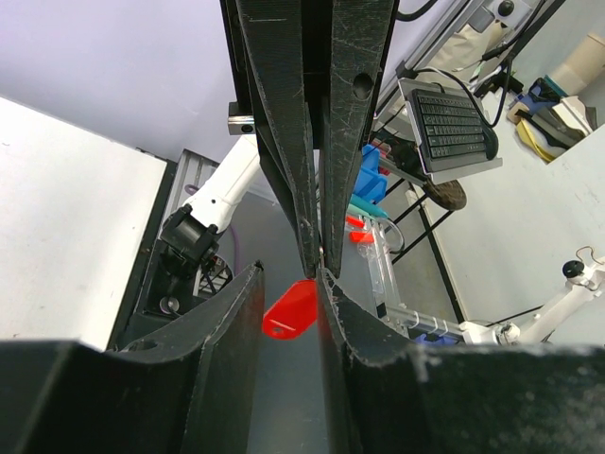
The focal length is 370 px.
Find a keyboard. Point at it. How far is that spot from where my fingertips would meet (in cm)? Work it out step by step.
Where the fingertips would meet: at (288, 274), depth ≈ 14.9 cm
Keyboard: at (450, 127), depth ≈ 70.9 cm
Forward = object depth − fingertip depth = 70.9 − 14.9 = 56.0 cm
Right of the fingertips ≈ 29.3 cm
Down from the fingertips ≈ -21.7 cm
Straight-line distance = √(forward² + right² + down²) = √(56.0² + 29.3² + (-21.7)²) = 66.8 cm
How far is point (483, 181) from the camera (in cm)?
258.7
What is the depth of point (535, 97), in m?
2.49
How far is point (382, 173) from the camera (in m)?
1.42
